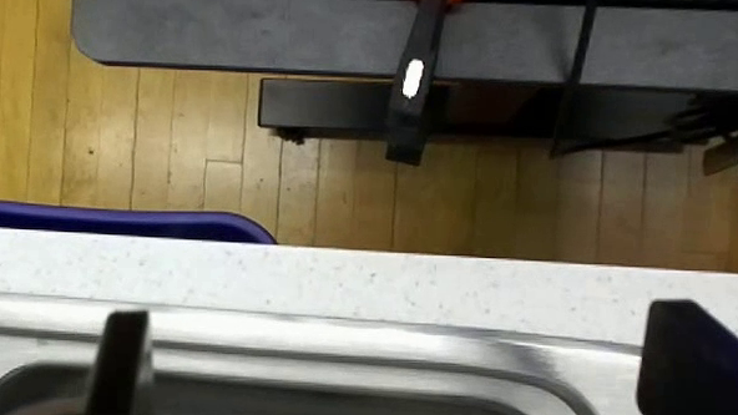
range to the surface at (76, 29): 20.0 inches
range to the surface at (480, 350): 20.3 inches
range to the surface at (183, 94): 55.6 inches
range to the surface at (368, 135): 53.4 inches
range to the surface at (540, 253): 54.3 inches
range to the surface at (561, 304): 20.5 inches
